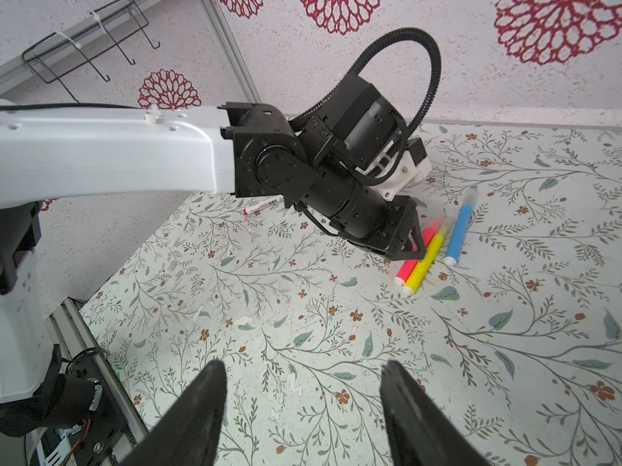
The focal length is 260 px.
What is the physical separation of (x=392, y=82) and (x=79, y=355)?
0.82 m

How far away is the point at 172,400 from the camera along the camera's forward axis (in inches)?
15.30

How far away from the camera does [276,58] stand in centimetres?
71.1

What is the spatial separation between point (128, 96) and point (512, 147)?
818 millimetres

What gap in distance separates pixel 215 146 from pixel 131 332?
464 mm

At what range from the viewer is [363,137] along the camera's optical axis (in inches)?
9.55

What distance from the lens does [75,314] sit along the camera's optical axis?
0.57 m

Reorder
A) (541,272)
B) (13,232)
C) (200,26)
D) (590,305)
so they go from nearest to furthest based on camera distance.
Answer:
(13,232), (590,305), (541,272), (200,26)

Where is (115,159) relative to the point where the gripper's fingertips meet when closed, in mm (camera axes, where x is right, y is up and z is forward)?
(-133, 97, 82)

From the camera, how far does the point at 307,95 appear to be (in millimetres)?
747

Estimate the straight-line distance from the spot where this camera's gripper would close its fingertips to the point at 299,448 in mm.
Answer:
281

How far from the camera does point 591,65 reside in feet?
1.35

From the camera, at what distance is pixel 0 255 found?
0.648ft

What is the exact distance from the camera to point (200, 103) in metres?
0.75

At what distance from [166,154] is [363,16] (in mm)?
538

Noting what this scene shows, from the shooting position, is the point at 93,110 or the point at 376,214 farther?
the point at 376,214

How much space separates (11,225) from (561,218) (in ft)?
1.99

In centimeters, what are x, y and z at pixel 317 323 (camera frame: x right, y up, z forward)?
(0.8, -12.4, 38.6)

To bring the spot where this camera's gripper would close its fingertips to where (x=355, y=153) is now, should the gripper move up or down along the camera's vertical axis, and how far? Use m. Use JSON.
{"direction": "up", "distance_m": 0.120}

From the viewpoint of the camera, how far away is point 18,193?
0.17m

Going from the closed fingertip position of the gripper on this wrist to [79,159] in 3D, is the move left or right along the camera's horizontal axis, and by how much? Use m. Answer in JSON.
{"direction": "left", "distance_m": 0.152}

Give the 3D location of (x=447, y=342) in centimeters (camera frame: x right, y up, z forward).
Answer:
(16.4, -12.3, 32.1)

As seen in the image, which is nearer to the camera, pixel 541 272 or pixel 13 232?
pixel 13 232

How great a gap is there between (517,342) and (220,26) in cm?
91.6

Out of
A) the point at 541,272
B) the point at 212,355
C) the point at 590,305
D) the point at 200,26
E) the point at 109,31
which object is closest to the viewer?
the point at 590,305

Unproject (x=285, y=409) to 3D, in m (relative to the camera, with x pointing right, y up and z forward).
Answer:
(-0.032, -0.209, 0.333)

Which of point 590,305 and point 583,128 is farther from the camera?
point 583,128
